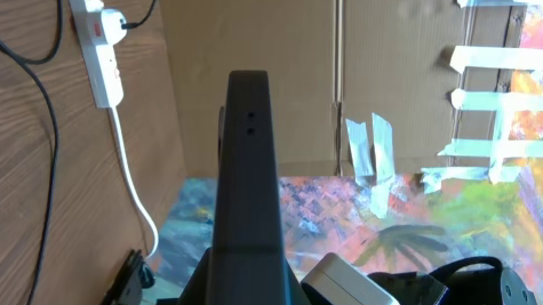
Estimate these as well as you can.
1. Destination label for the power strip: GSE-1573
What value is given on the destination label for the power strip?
GSE-1573
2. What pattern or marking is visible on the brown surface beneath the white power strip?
A wood grain pattern
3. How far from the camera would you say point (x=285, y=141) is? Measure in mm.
Estimated at 1036 mm.
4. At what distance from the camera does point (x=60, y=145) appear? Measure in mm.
487 mm or so.
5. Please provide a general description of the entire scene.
A dark gripper component extends up the centre of the view, in front of brown cardboard panels and a multicoloured, painted-looking surface. Strips of pale tape are attached to the cardboard and the colourful surface on the right. On the left, a white power strip and several cables lie against a brown wood-grain surface.
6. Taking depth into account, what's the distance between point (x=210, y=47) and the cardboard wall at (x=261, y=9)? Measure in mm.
Close to 159 mm.
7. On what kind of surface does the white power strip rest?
The white power strip rests on a brown surface with a wood-like appearance.
